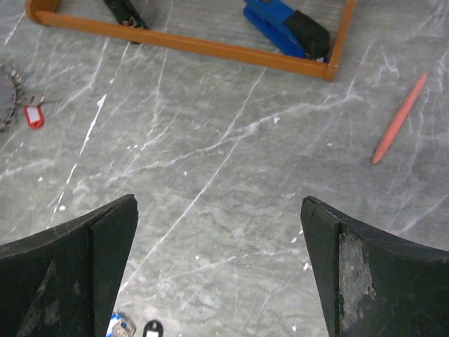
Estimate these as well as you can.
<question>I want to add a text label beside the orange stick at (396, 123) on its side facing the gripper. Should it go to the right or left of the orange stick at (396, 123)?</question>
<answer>left</answer>
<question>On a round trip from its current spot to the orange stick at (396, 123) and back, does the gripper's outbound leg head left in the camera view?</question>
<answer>no</answer>
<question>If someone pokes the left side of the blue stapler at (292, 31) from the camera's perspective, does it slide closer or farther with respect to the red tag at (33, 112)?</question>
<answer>farther</answer>
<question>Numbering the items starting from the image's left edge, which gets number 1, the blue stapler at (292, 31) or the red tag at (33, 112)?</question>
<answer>the red tag</answer>
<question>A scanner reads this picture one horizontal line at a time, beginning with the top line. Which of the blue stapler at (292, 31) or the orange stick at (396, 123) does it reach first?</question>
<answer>the blue stapler</answer>
